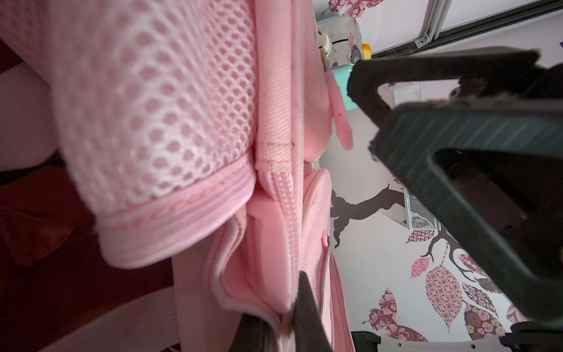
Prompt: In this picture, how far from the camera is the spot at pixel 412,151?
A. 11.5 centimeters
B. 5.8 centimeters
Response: B

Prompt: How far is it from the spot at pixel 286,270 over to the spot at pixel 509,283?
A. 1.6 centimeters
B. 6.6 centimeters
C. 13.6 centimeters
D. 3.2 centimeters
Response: B

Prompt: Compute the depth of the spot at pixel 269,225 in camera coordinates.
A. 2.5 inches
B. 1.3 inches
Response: A

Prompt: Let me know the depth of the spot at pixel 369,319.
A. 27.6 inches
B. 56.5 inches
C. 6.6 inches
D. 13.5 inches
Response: A

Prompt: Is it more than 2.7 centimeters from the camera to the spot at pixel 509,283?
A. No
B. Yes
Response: B

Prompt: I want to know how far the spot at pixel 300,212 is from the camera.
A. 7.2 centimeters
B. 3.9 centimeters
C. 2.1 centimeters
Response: A

